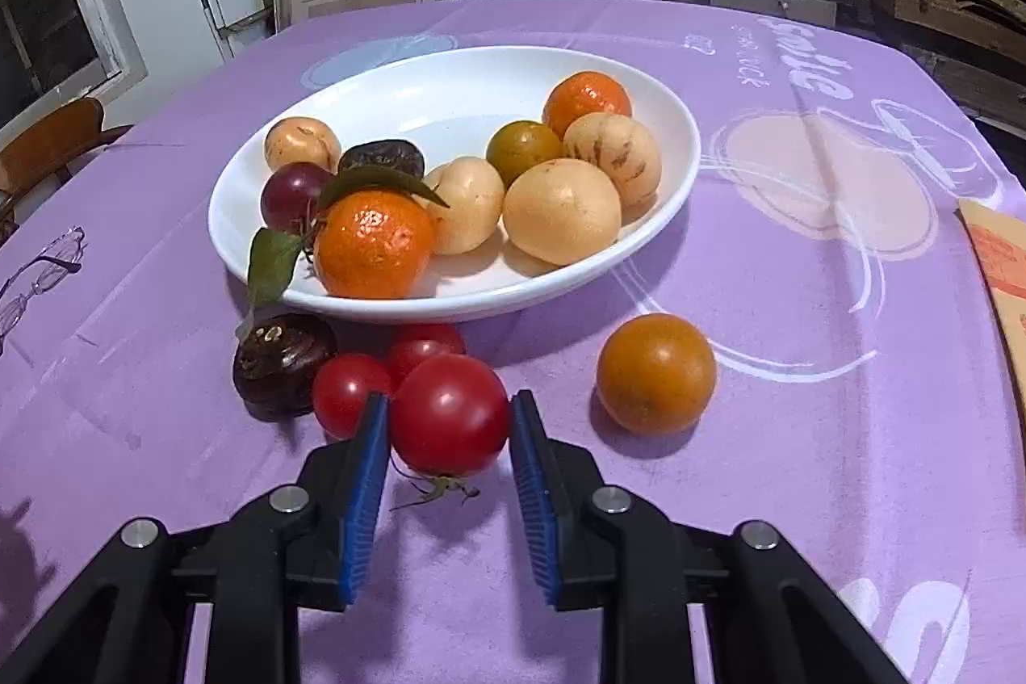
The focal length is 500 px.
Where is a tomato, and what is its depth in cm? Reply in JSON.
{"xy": [448, 417], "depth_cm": 11.5}
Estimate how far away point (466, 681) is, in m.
0.106
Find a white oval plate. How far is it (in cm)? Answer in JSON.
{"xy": [453, 100], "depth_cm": 33.0}
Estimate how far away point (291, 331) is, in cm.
17.8
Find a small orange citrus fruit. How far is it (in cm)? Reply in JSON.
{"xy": [655, 366], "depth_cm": 13.2}
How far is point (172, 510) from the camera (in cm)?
15.7
